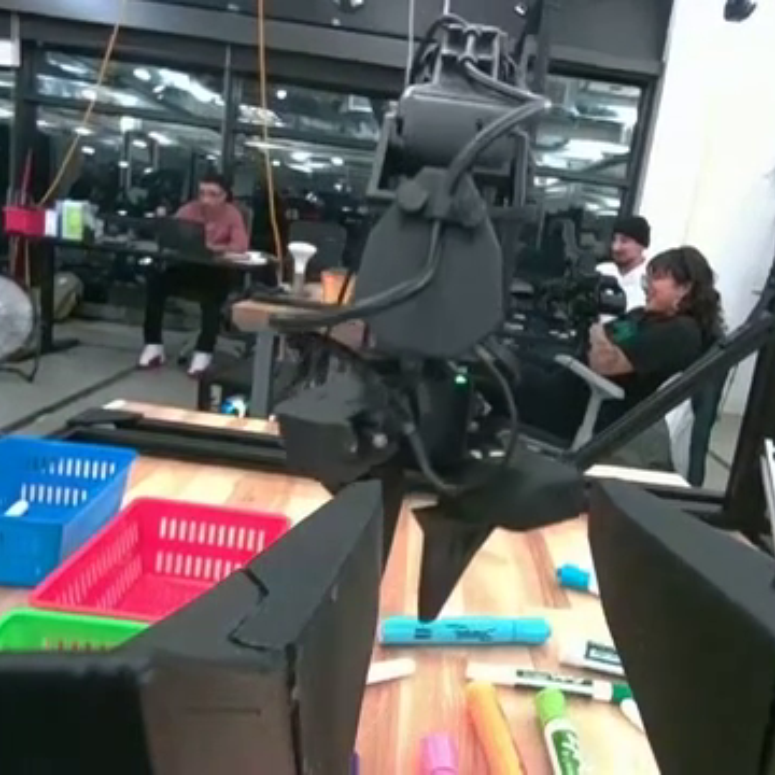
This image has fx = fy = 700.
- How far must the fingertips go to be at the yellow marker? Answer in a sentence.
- The gap from the gripper tips to the yellow marker is around 33.7 cm.
